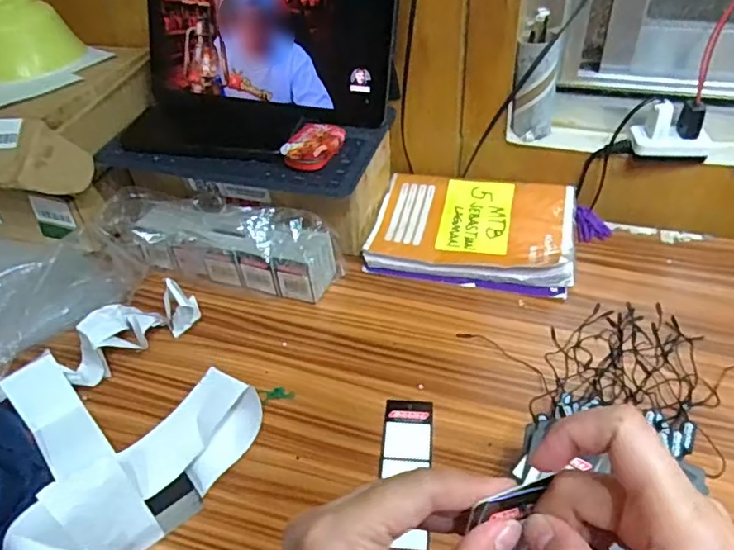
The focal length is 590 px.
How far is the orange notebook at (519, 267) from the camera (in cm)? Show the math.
Edges: (362, 245), (576, 261)
Physical size ~ 22.6 cm
Size in pixels = sqrt((576 - 362)**2 + (261 - 245)**2) = 215 px
Depth = focal length * physical size / size in pixels = 590 * 22.6 / 215 = 62.0 cm
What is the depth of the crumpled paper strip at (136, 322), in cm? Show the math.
Edges: (64, 372), (193, 295)
Physical size ~ 13.2 cm
Size in pixels = sqrt((193 - 64)**2 + (372 - 295)**2) = 150 px
Depth = focal length * physical size / size in pixels = 590 * 13.2 / 150 = 51.9 cm
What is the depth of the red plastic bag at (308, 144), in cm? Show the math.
Edges: (280, 147), (341, 147)
Physical size ~ 5.8 cm
Size in pixels = 341 - 280 = 61 px
Depth = focal length * physical size / size in pixels = 590 * 5.8 / 61 = 56.1 cm
